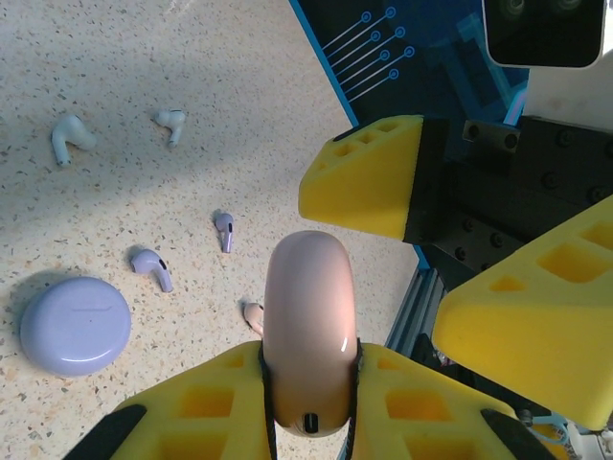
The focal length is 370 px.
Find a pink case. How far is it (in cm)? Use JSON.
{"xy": [308, 316], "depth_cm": 7.3}
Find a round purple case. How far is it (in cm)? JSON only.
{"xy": [75, 324], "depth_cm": 17.7}
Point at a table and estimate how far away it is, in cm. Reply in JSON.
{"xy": [221, 57], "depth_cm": 40.1}
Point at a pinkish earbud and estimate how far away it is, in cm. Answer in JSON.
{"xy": [253, 316], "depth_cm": 29.2}
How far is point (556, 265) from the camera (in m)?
0.082
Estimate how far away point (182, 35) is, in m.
0.360
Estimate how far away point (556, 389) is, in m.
0.076
